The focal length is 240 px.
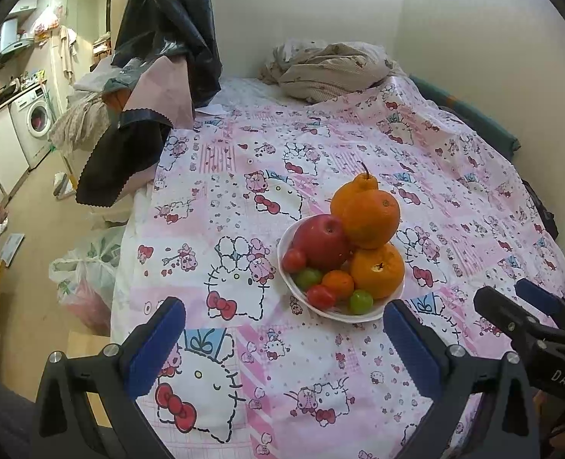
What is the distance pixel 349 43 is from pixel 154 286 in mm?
1141

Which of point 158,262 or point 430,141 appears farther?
point 430,141

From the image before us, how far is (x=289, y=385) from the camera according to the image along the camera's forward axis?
218 millimetres

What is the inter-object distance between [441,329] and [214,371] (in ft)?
1.072

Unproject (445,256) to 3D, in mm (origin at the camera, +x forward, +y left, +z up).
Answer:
(378, -320, -52)

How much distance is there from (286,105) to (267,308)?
2.827 feet

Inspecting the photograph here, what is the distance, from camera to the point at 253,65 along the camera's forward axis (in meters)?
1.285

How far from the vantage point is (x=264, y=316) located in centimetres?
27.6

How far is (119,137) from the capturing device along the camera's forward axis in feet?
1.109

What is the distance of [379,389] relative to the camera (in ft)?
0.721

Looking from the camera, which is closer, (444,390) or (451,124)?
(444,390)

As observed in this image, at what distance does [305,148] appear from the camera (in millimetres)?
593

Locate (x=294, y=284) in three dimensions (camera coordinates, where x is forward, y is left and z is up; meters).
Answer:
(0.302, -0.016, -0.072)

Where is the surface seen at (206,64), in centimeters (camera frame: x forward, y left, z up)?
(58.5, 24.1, 52.4)

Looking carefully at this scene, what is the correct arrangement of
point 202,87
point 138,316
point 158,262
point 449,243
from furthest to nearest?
point 202,87
point 449,243
point 158,262
point 138,316

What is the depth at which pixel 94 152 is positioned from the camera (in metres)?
0.337

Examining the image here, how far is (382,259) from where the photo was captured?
0.949 ft

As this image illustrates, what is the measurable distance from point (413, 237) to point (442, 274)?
97 mm

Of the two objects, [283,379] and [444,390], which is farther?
[283,379]

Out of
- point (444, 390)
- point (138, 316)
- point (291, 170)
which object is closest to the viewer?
point (444, 390)

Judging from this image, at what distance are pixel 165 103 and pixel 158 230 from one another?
0.302 metres

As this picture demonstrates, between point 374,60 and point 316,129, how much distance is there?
0.474 meters

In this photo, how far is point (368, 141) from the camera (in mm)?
665
